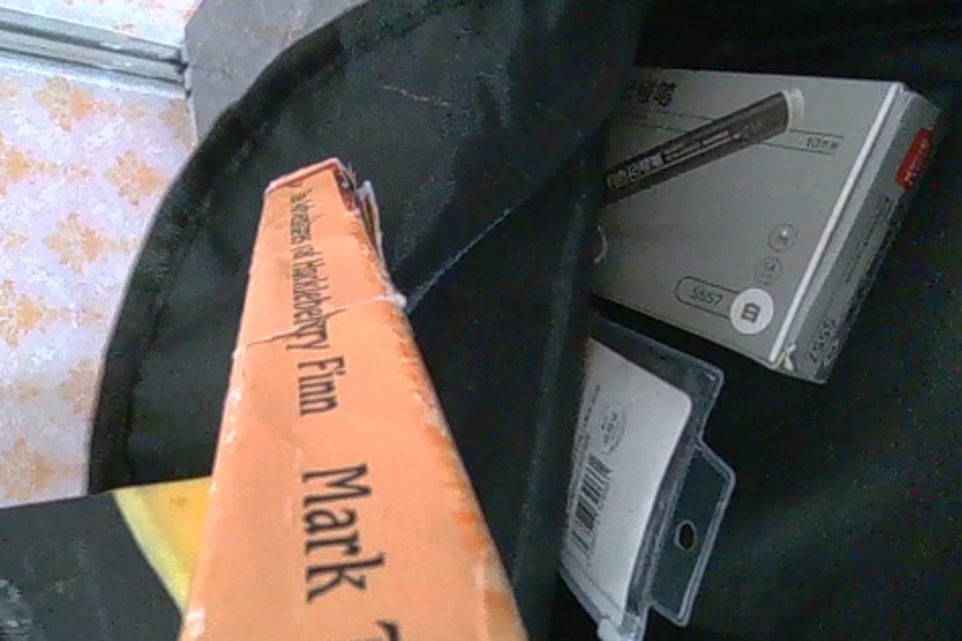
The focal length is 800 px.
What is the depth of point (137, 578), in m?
0.16
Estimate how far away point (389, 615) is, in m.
0.06
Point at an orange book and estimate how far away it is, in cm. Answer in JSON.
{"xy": [334, 523], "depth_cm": 7.4}
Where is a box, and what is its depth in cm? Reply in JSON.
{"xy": [761, 218], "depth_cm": 24.1}
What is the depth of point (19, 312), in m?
0.71
